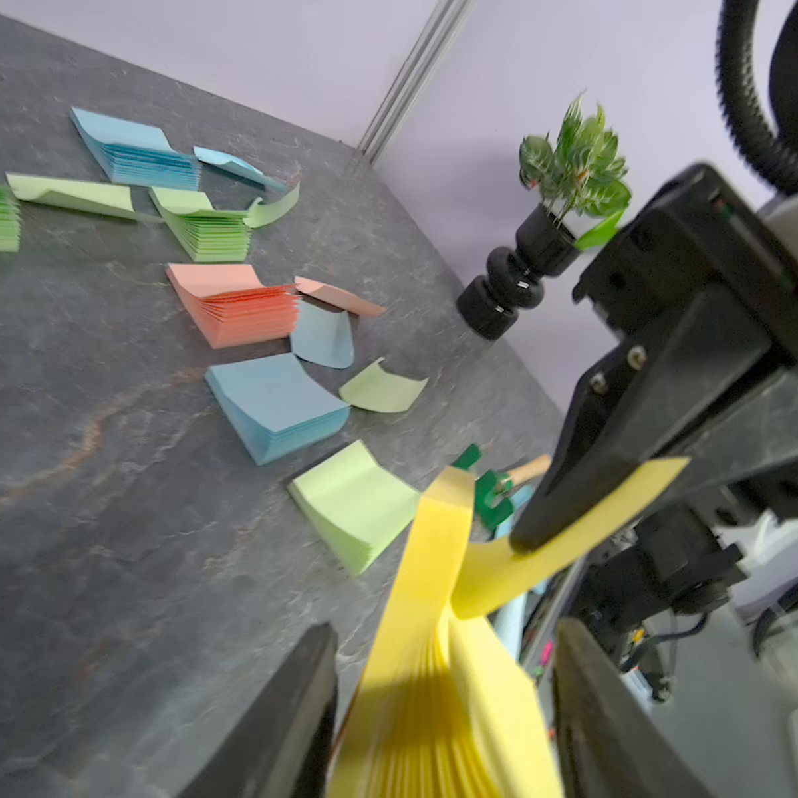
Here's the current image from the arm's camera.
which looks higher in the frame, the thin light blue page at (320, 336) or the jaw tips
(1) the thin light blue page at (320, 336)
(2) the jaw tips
(1)
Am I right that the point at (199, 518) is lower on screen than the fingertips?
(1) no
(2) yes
(1)
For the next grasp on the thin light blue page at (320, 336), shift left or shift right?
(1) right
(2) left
(2)
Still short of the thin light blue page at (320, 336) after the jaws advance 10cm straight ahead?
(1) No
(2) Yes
(2)
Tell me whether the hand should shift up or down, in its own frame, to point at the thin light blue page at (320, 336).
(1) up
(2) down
(2)
